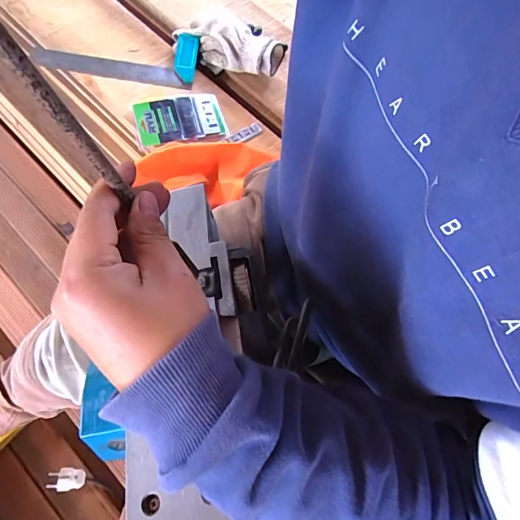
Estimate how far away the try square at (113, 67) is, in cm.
76.2
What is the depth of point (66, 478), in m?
0.703
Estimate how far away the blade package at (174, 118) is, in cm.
71.6
